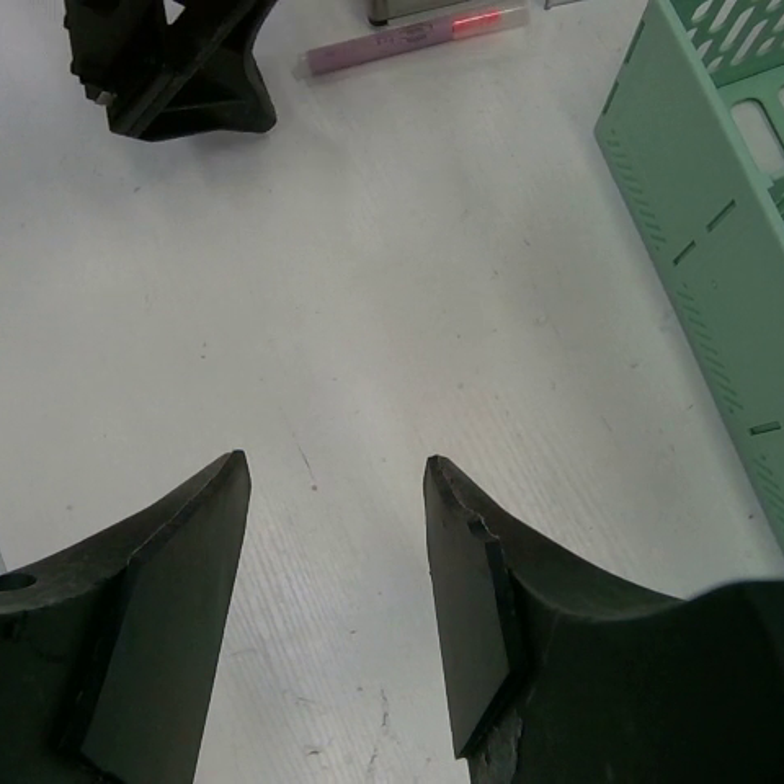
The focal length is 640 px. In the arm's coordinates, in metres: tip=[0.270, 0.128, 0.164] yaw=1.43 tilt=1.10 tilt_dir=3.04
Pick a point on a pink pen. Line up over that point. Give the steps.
Pink pen: pixel (373, 48)
Spot straight below the gripper: (373, 504)
Error right in the image ≈ 0.000 m
Error up in the image ≈ 0.234 m
Image right, in the arm's axes = (cos(yaw), sin(yaw)) = (cos(1.43), sin(1.43)) = (0.140, 0.990)
Image up, in the arm's axes = (-sin(yaw), cos(yaw)) = (-0.990, 0.140)
Move = error right × image right + error up × image up = 0.000 × (0.140, 0.990) + 0.234 × (-0.990, 0.140) = (-0.232, 0.033) m
New position = tip + move = (0.270, 0.128) + (-0.232, 0.033) = (0.038, 0.161) m
Length of the move = √((-0.232)² + 0.033²) = 0.234 m
Lined up already (within 0.02 m)? 0.234 ≥ 0.02, so no
